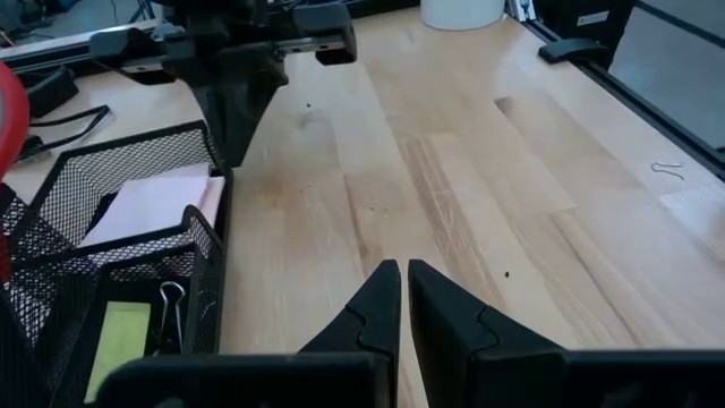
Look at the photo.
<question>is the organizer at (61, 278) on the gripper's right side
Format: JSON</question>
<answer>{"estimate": false}</answer>
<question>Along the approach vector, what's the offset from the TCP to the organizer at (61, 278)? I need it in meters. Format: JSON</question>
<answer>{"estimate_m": 0.077}</answer>
